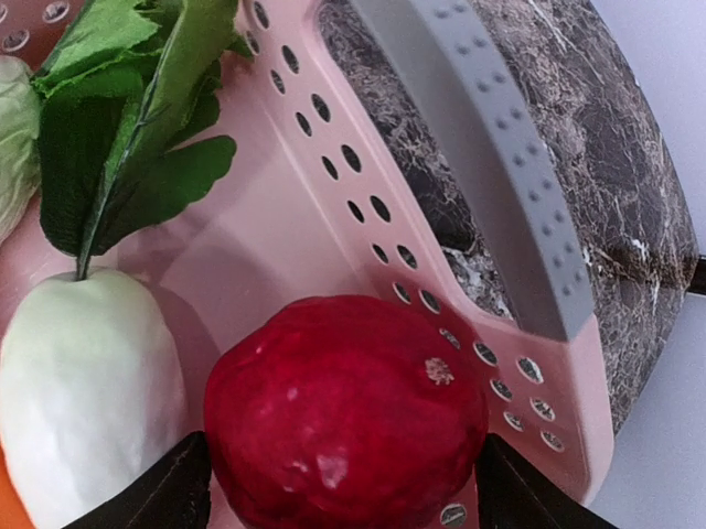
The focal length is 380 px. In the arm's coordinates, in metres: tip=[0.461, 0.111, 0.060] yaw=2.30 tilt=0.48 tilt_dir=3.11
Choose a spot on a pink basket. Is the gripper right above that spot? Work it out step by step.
Pink basket: at (314, 214)
Where the gripper would land: (343, 457)
Error right in the picture ≈ 0.004 m
Error up in the picture ≈ 0.065 m
Picture right, in the arm's axes = (cos(yaw), sin(yaw)) = (cos(2.30), sin(2.30)) = (-0.666, 0.746)
Picture up, in the arm's axes = (-sin(yaw), cos(yaw)) = (-0.746, -0.666)
Move = error right × picture right + error up × picture up = 0.004 × (-0.666, 0.746) + 0.065 × (-0.746, -0.666) = (-0.051, -0.040) m
New position = tip + move = (0.461, 0.111) + (-0.051, -0.040) = (0.410, 0.071) m
Length of the move = √((-0.051)² + (-0.040)²) = 0.065 m
Lined up (within 0.02 m)? 0.065 ≥ 0.02, so no
